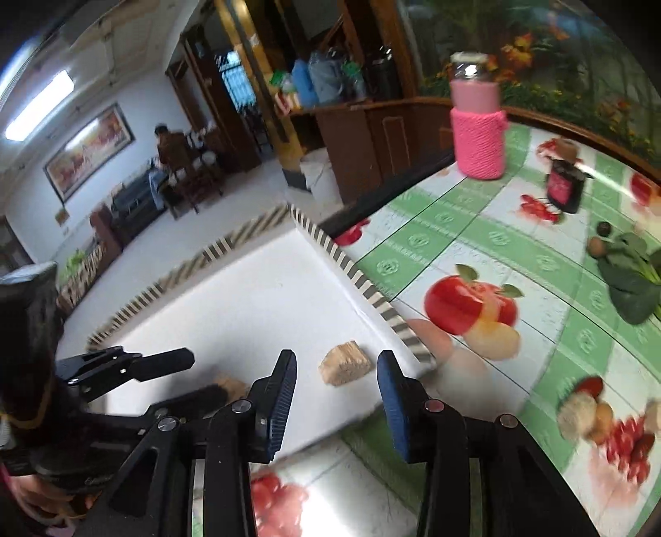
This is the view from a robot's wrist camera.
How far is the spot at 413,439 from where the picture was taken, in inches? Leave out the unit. 2.6
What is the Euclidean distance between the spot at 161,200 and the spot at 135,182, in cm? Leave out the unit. 127.2
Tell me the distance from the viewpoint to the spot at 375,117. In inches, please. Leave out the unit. 41.7
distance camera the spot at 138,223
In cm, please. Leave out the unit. 319.3
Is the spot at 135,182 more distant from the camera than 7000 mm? No.
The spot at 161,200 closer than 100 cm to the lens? No.
